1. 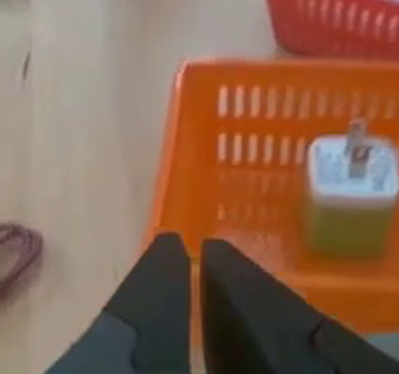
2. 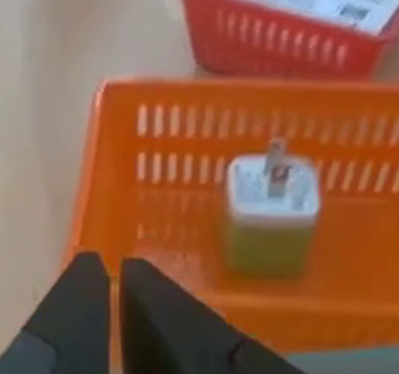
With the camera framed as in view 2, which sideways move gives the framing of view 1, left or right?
left
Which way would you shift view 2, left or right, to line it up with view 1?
right
